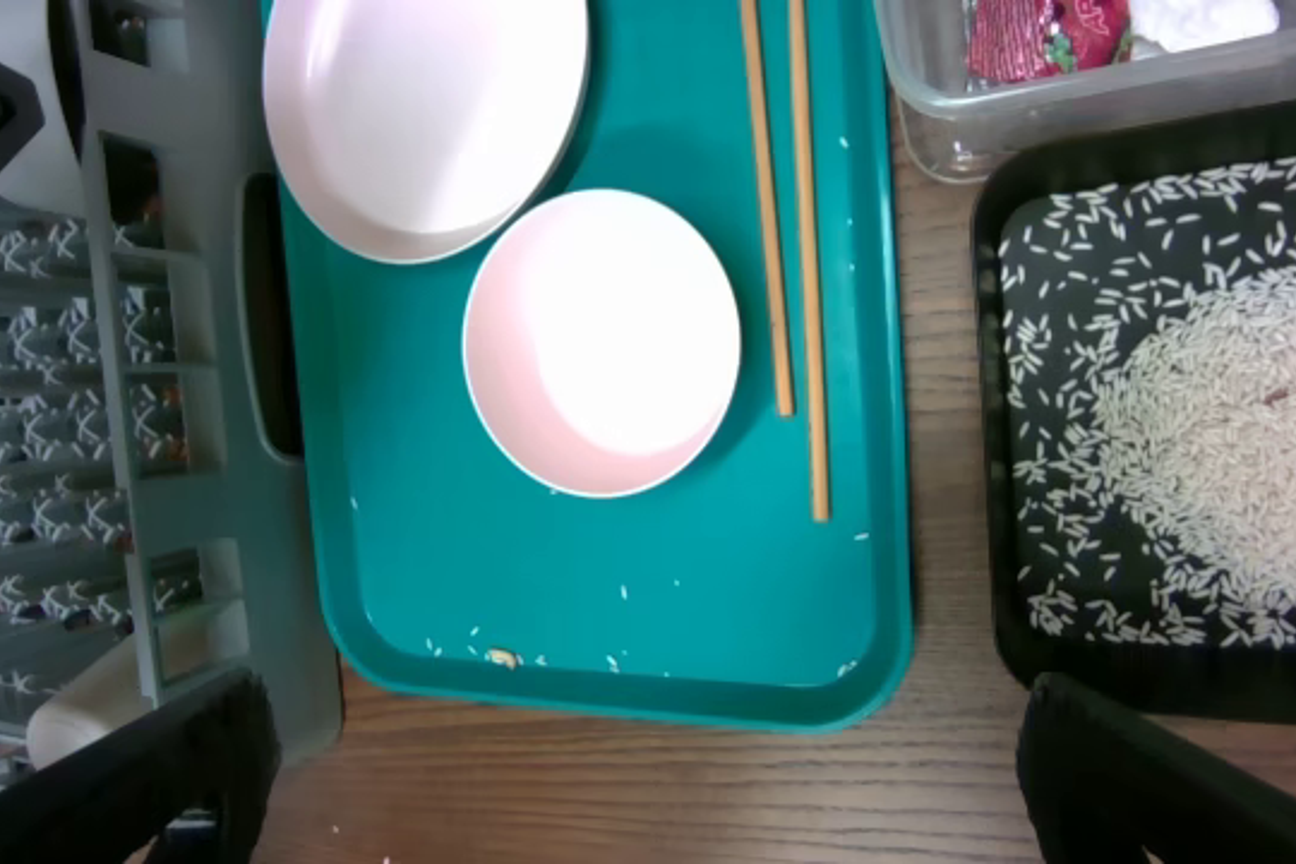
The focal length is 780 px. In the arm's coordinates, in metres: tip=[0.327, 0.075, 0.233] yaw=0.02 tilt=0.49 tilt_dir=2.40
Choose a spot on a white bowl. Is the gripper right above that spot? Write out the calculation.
White bowl: at (423, 92)
Going straight down, the gripper lands at: (861, 463)
Error right in the image ≈ -0.211 m
Error up in the image ≈ 0.170 m
Image right, in the arm's axes = (cos(yaw), sin(yaw)) = (cos(0.02), sin(0.02)) = (1.000, 0.020)
Image up, in the arm's axes = (-sin(yaw), cos(yaw)) = (-0.020, 1.000)
Move = error right · image right + error up · image up = -0.211 · (1.000, 0.020) + 0.170 · (-0.020, 1.000) = (-0.214, 0.166) m
Goal = tip + move = (0.327, 0.075) + (-0.214, 0.166) = (0.113, 0.241) m
Length of the move = √((-0.214)² + 0.166²) = 0.271 m
Lined up (within 0.02 m)? 0.271 ≥ 0.02, so no
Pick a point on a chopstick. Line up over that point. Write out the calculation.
Chopstick: at (764, 154)
Going straight down, the gripper lands at: (861, 463)
Error right in the image ≈ -0.042 m
Error up in the image ≈ 0.124 m
Image right, in the arm's axes = (cos(yaw), sin(yaw)) = (cos(0.02), sin(0.02)) = (1.000, 0.020)
Image up, in the arm's axes = (-sin(yaw), cos(yaw)) = (-0.020, 1.000)
Move = error right · image right + error up · image up = -0.042 · (1.000, 0.020) + 0.124 · (-0.020, 1.000) = (-0.044, 0.123) m
Goal = tip + move = (0.327, 0.075) + (-0.044, 0.123) = (0.283, 0.198) m
Length of the move = √((-0.044)² + 0.123²) = 0.131 m
Lined up to begin with (within 0.02 m)? 0.131 ≥ 0.02, so no
